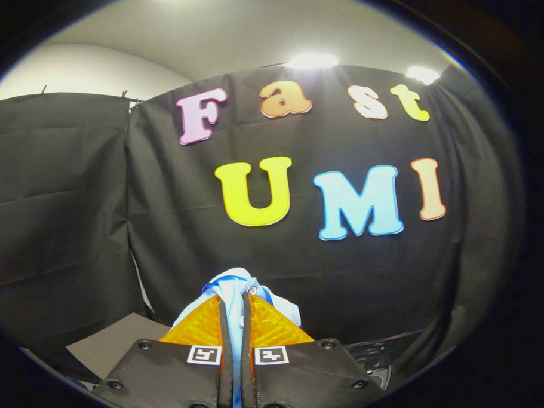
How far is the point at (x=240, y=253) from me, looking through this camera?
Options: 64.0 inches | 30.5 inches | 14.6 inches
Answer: 30.5 inches
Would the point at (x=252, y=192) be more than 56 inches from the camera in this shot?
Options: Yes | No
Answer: No
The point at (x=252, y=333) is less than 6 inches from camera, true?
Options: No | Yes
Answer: Yes
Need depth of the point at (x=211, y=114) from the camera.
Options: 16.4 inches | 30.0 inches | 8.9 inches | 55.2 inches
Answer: 30.0 inches
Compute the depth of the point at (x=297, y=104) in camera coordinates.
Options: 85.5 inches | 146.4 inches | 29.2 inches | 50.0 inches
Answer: 29.2 inches
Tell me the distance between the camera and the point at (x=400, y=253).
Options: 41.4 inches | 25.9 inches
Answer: 25.9 inches
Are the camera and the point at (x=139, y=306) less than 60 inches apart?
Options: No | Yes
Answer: Yes
